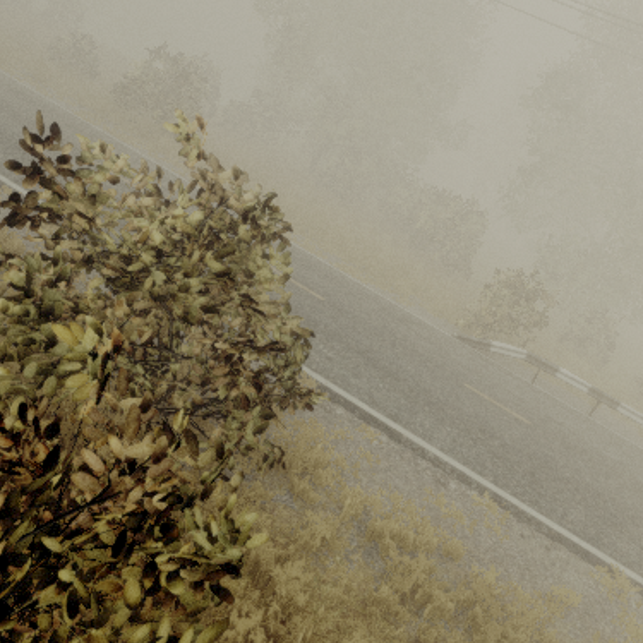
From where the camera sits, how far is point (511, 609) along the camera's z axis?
6.44 m

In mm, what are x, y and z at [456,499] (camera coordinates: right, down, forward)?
(2243, 2951, 8641)

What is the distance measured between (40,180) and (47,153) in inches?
455

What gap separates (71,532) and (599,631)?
7253mm

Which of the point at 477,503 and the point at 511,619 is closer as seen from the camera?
the point at 511,619

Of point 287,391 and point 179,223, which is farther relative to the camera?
point 287,391

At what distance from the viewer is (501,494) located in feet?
29.7

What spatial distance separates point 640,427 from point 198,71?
73.1 ft

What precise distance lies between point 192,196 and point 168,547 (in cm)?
1629

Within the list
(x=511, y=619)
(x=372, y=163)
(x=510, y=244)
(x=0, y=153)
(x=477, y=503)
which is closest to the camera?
(x=511, y=619)

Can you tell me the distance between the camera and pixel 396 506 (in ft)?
25.5

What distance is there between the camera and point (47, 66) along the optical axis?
2440 cm

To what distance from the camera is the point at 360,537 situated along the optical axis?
6966mm

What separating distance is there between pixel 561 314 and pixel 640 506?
20.7 meters

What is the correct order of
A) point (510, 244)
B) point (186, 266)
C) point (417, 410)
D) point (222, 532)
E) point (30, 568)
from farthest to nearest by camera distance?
point (510, 244) → point (417, 410) → point (186, 266) → point (222, 532) → point (30, 568)

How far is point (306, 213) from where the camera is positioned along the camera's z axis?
2295cm

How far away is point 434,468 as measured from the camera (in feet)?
30.2

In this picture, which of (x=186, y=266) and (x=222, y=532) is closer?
(x=222, y=532)

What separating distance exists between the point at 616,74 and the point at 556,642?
3098 centimetres

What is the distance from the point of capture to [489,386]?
43.9 feet

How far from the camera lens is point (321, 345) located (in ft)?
37.6

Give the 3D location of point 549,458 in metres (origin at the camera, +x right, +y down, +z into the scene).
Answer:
(4.83, 2.91, 10.93)
